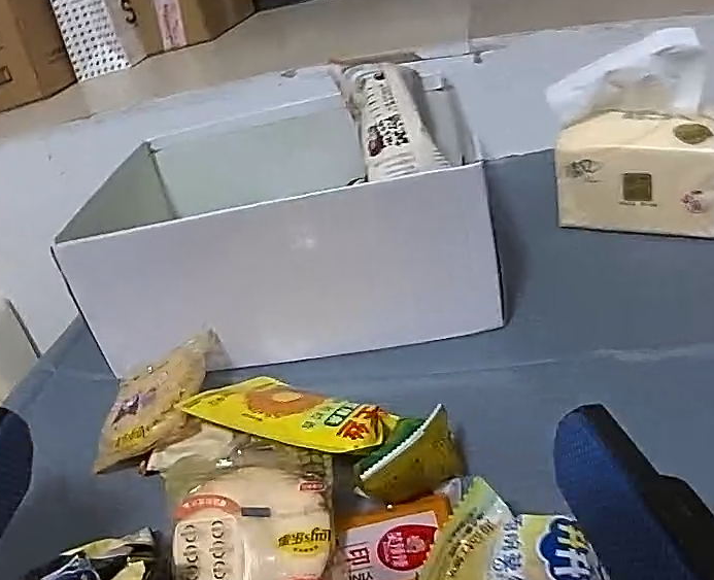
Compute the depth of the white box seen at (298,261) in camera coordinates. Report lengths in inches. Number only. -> 15.2
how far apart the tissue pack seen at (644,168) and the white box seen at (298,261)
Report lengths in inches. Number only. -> 10.2
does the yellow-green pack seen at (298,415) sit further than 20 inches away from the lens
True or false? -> false
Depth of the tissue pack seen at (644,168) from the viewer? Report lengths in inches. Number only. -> 16.7
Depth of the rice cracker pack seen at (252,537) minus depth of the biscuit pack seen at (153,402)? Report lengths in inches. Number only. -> -4.2
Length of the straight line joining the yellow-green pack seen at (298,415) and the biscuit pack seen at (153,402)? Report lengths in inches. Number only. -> 3.9
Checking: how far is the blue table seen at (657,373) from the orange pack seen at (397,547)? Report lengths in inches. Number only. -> 7.2
